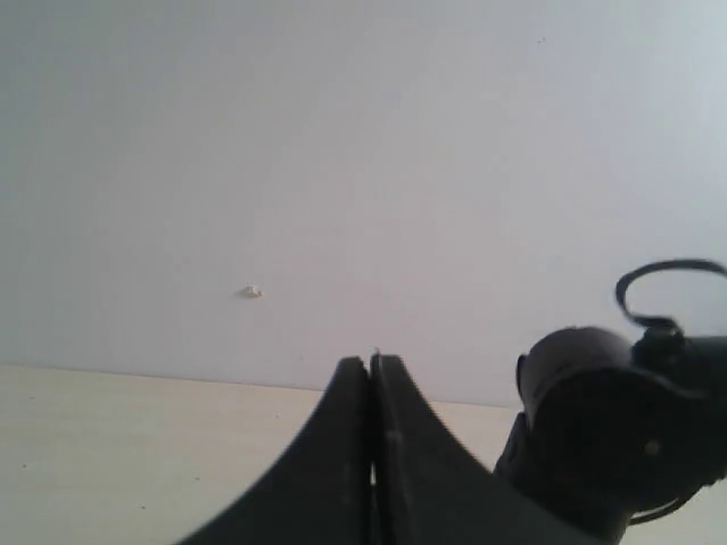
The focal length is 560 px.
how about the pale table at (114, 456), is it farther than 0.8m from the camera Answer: No.
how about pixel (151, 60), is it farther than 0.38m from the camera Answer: Yes.
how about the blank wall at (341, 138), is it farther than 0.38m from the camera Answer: Yes.
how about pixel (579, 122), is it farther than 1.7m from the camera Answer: No.
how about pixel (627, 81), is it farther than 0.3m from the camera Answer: Yes.
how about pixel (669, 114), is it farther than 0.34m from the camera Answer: Yes.
